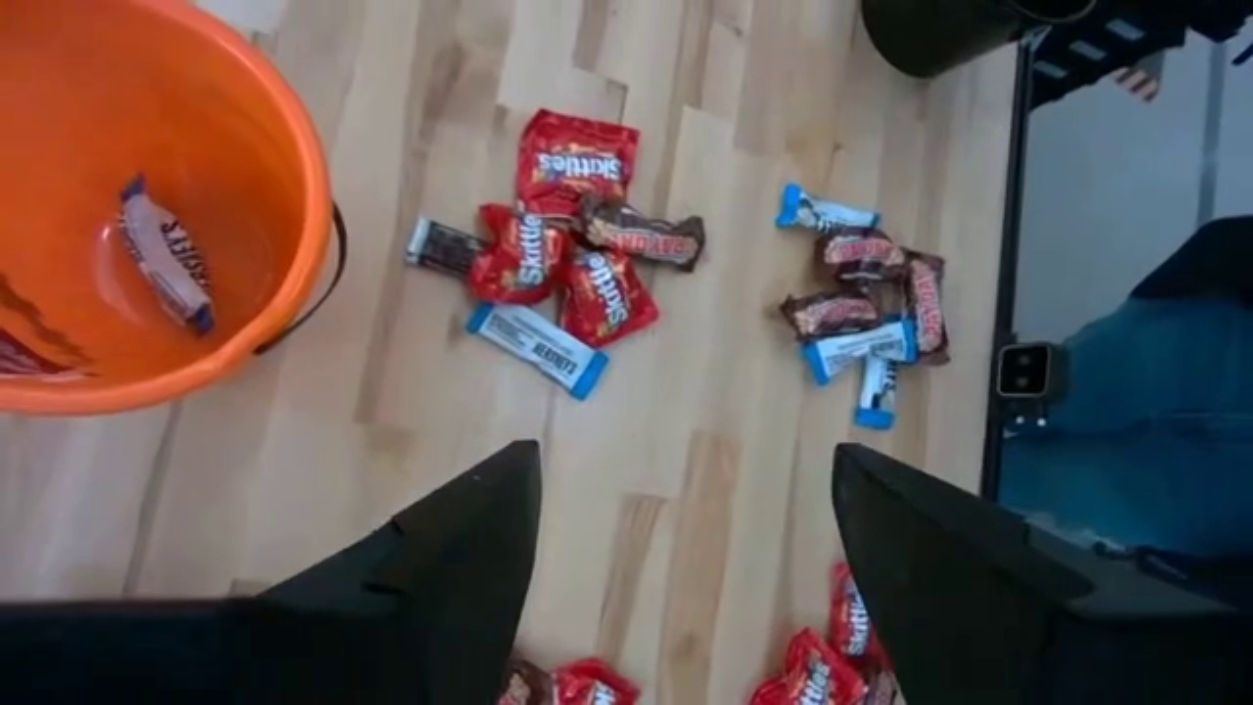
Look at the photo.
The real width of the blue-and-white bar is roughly 3 centimetres.
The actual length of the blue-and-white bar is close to 8 centimetres.
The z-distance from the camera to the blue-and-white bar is 34 centimetres.
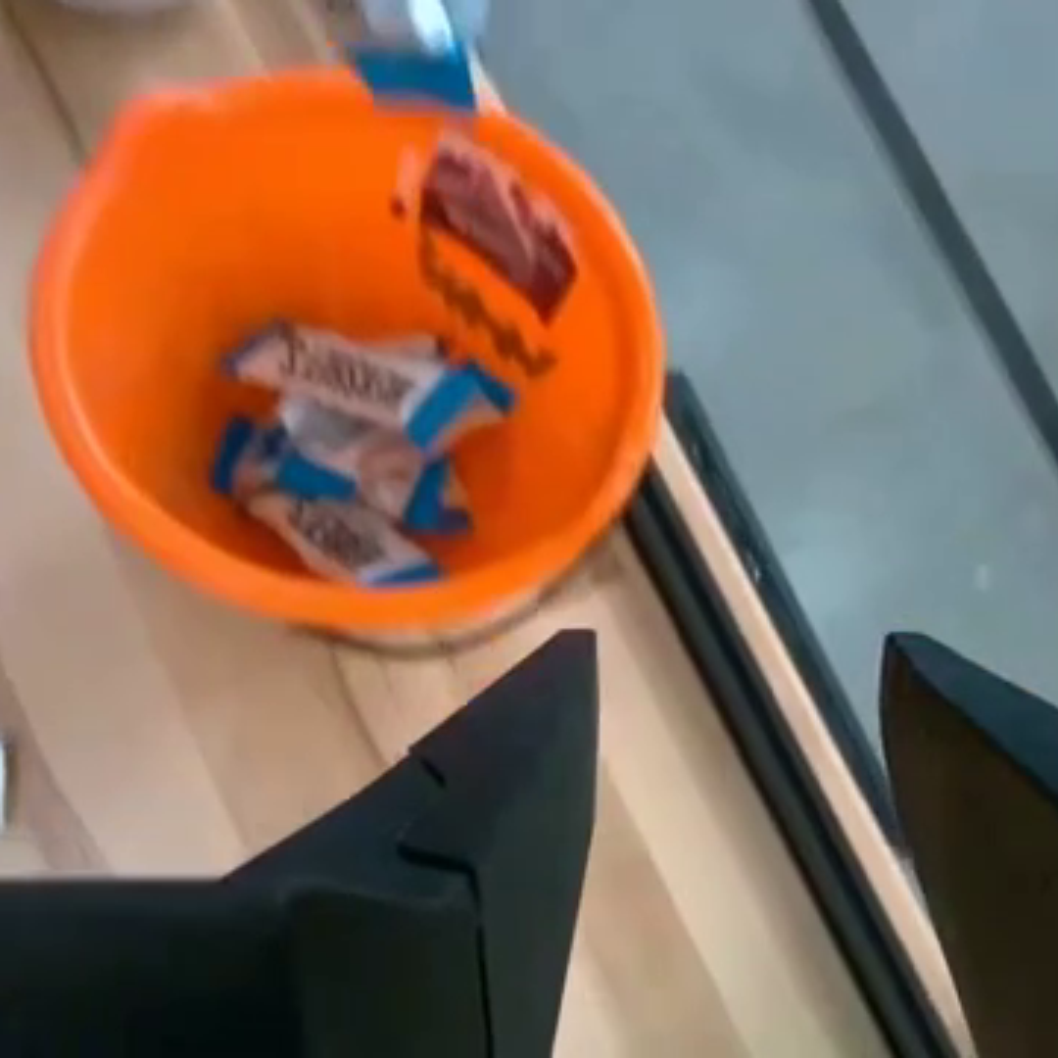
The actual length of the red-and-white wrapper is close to 6 centimetres.
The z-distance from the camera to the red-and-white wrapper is 33 centimetres.
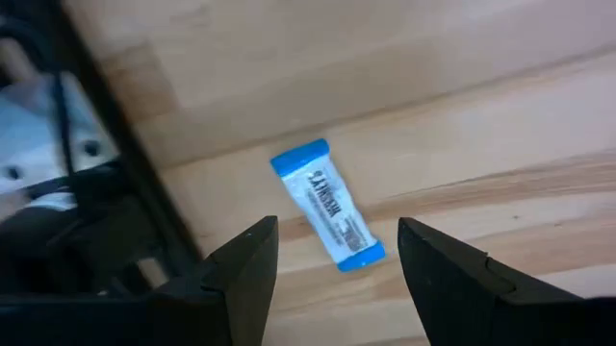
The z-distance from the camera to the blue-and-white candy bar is 20 centimetres.
